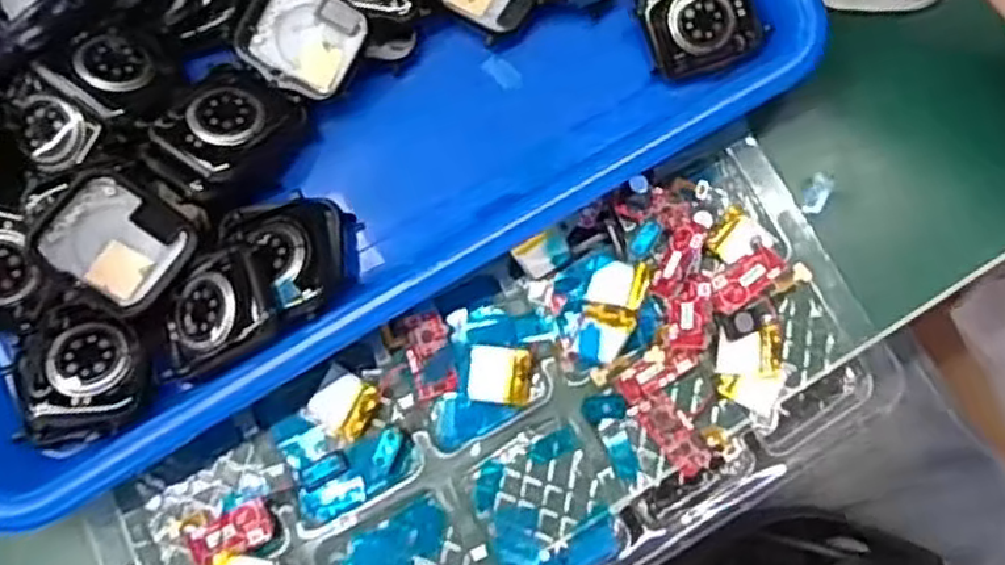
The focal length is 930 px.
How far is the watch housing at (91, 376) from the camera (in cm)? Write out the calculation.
Edge pixels: (80, 302), (80, 446)
True size ≈ 4.6 cm
Size in pixels = 446 − 302 = 144 px
Depth = focal length × true size / size in pixels = 930 × 4.6 / 144 = 29.7 cm
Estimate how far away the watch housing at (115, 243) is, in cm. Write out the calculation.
Edge pixels: (62, 193), (173, 282)
True size ≈ 4.6 cm
Size in pixels = √((173 − 62)² + (282 − 193)²) = 142 px
Depth = focal length × true size / size in pixels = 930 × 4.6 / 142 = 30.1 cm
